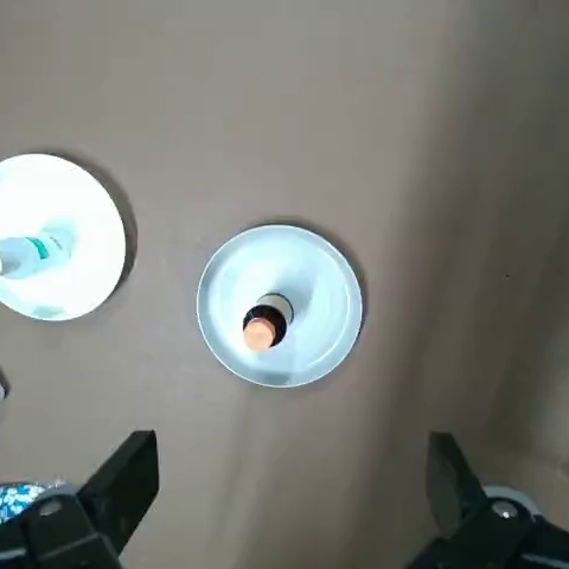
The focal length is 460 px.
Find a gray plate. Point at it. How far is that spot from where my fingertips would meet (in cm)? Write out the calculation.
Where the fingertips would meet: pixel (295, 440), depth: about 15.6 cm
Gray plate: pixel (320, 262), depth: about 51.1 cm
Forward = object depth - fingertip depth = 51.1 - 15.6 = 35.5 cm
Right of the fingertips: about 0.9 cm
Down from the fingertips: about -8.2 cm
Total distance = sqrt(forward^2 + right^2 + down^2) = sqrt(35.5^2 + 0.9^2 + (-8.2)^2) = 36.4 cm
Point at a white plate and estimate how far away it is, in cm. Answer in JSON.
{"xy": [27, 183], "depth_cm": 50.3}
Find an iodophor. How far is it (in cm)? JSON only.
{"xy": [269, 321], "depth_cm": 43.8}
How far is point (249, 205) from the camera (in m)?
0.51
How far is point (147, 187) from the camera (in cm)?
50.9
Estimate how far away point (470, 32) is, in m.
0.47
